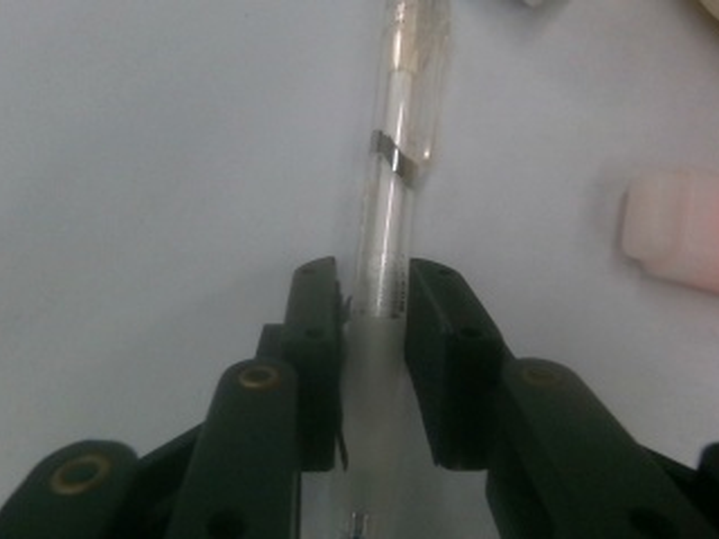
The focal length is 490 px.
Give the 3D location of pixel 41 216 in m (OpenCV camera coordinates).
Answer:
(-0.075, -0.012, 0.109)

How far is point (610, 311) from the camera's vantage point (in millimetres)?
118

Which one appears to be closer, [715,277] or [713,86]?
[715,277]

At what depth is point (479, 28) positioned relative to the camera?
0.424 ft

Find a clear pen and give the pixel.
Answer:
(387, 241)

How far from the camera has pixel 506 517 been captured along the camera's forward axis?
0.068m

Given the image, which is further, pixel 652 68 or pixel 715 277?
pixel 652 68

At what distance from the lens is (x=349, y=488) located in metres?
0.089

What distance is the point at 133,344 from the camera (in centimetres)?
10.6

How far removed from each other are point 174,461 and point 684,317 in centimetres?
11.6

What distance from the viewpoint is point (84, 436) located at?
101 millimetres

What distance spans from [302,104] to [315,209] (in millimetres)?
28

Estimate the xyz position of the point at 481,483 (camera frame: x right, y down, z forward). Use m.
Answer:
(0.026, 0.047, 0.108)

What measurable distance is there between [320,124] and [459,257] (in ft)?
0.153

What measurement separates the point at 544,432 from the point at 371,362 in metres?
0.037

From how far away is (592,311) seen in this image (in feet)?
0.386

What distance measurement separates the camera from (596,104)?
0.128 m
